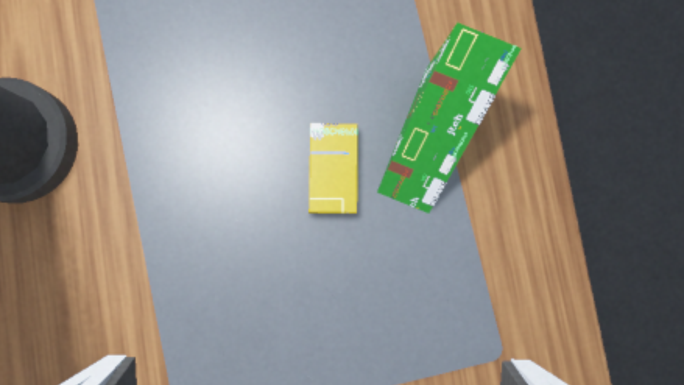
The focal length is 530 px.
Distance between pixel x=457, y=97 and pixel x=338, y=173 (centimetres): 10 centimetres
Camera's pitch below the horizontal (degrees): 83 degrees
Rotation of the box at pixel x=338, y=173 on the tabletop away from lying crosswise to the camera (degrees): 90 degrees
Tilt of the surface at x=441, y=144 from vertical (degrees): 50 degrees
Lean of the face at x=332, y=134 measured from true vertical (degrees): 90 degrees
